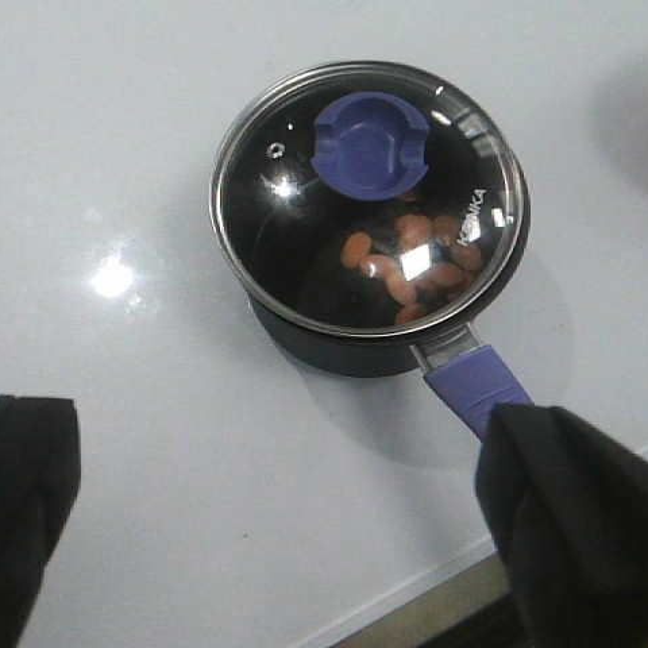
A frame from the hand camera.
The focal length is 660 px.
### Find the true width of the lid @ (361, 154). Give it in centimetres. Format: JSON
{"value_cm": 16.8}

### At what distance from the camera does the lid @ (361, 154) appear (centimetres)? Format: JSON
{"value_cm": 32.5}

